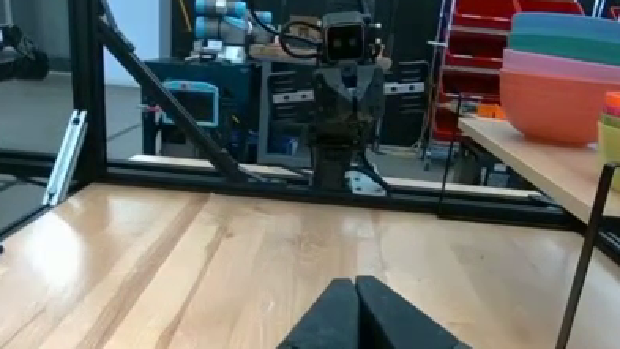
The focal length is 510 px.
How far away from the viewer does the point at (343, 136) sit? Answer in a sentence.
Answer: The point at (343, 136) sits about 28.6 inches away.
What depth would a depth sensor at the camera report for the point at (32, 112)? Tell me briefly.
Answer: Depth: 142.4 inches.
Are the camera and the point at (286, 319) separated by more than 40 inches? (Y/N)
Answer: N
Calculate the distance from the point at (226, 135) to the point at (343, 136). Answer in a sentence.
Answer: It comes to 85.7 inches.
What distance separates the point at (226, 135) from the camera? Answer in a sentence.
Answer: It's roughly 111.7 inches from the lens.
The point at (453, 330) and the point at (529, 40): distance? Answer in a sentence.
Answer: That's roughly 11.7 inches.
How far into the scene is the point at (563, 182), counting from the camera? Answer in a sentence.
Answer: It's about 15.6 inches away.
How far would I have to move to get from the point at (286, 319) to the point at (32, 112) in a straight line? Tell me briefly.
Answer: Just about 148.9 inches.
